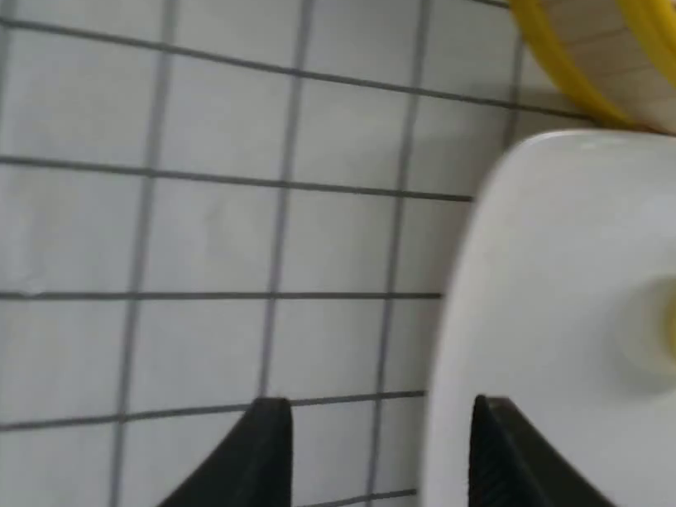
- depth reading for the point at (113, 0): 9.6 in
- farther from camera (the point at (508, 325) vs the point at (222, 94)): the point at (508, 325)
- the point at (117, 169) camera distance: 9.7 in
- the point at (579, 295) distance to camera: 12.7 in
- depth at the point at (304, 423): 11.1 in
